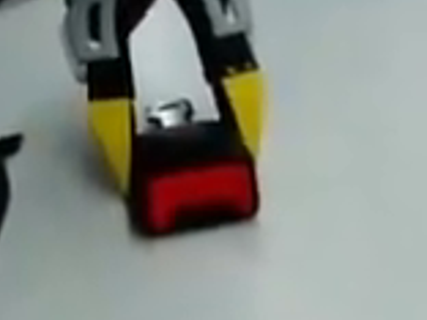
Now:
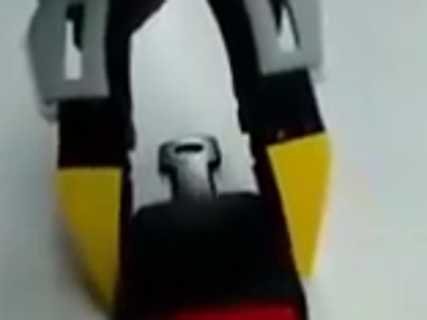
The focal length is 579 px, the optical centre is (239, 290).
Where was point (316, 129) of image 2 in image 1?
[253, 68]
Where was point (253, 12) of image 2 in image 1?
[206, 1]
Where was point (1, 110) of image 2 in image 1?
[27, 102]
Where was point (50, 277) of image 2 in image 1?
[78, 185]
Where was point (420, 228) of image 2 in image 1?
[343, 141]
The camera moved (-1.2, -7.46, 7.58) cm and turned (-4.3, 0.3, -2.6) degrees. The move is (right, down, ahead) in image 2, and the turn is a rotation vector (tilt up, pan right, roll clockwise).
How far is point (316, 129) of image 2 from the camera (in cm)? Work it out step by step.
In image 1: (253, 68)
Lens distortion: too large to triangulate
Depth by eye ~ 17.6 cm
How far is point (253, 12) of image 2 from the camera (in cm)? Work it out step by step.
In image 1: (206, 1)
Lens distortion: too large to triangulate
Depth by eye ~ 16.6 cm
